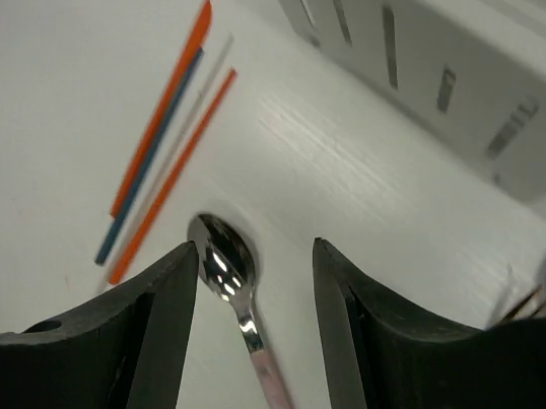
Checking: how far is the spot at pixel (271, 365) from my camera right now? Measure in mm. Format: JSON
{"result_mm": 257}
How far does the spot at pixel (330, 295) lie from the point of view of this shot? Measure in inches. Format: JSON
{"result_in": 4.2}
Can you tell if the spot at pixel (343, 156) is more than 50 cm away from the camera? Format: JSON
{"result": false}
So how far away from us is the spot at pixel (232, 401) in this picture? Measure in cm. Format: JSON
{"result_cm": 26.7}
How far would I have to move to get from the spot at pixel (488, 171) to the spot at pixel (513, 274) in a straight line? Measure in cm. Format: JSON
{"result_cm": 5.9}
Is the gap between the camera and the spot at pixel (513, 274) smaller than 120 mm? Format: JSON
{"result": false}
